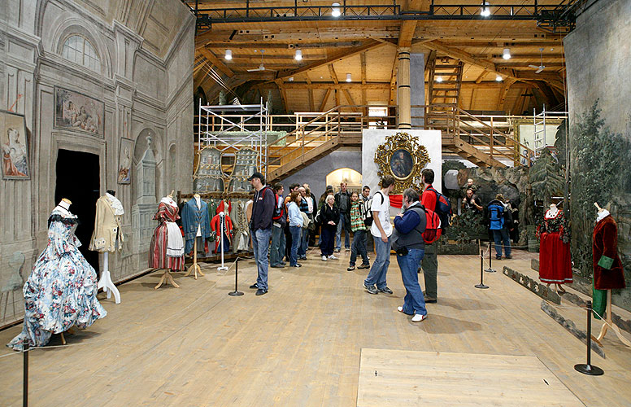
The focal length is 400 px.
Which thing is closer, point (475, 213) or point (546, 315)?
point (546, 315)

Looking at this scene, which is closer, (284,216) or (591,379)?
(591,379)

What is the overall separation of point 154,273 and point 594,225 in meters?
7.43

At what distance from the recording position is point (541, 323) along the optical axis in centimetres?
457

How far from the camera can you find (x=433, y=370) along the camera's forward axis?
3086mm

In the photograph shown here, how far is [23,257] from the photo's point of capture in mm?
4719

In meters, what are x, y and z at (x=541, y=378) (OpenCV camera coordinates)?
(1.64, 1.26, 2.92)

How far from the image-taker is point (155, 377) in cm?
317

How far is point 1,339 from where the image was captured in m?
4.09

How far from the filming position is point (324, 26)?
11.9m

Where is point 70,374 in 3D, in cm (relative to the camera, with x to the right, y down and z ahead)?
(-195, 136, 322)

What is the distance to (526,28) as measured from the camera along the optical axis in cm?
1227

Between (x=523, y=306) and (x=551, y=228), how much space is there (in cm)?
139

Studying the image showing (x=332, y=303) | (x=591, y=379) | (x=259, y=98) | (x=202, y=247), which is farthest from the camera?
(x=259, y=98)

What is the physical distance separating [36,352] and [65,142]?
2937mm

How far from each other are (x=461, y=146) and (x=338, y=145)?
12.8 ft

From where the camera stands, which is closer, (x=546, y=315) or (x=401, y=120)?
(x=546, y=315)

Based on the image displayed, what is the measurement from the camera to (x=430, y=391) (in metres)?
2.76

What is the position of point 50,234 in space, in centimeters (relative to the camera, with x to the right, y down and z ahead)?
(-250, 29, 382)

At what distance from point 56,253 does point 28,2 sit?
10.5ft

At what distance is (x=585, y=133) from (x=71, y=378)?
7.23 m

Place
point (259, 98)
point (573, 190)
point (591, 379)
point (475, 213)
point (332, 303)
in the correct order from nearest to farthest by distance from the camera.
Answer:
point (591, 379)
point (332, 303)
point (573, 190)
point (475, 213)
point (259, 98)

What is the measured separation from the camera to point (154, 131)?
26.0 feet
